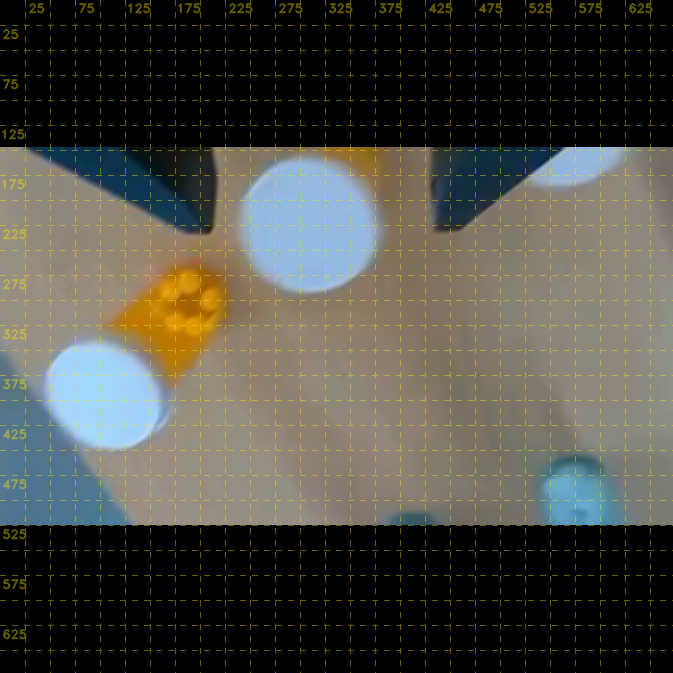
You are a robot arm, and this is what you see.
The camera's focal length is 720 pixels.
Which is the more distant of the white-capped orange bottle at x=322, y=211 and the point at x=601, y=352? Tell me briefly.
The point at x=601, y=352 is deeper.

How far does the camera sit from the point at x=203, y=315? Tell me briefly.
It's about 19.6 cm away.

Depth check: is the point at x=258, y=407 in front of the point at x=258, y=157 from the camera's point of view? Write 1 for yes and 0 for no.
0

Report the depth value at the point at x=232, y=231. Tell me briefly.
Maybe 20.2 cm.

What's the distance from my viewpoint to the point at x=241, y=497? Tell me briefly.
It's about 23.8 cm away.

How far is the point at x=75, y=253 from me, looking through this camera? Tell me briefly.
Depth: 21.2 cm.

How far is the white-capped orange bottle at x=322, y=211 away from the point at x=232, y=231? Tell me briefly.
It comes to 7.3 cm.

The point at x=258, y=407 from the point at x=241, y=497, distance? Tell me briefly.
Around 3.5 cm.

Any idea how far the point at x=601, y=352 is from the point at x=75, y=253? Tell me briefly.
Around 15.5 cm.

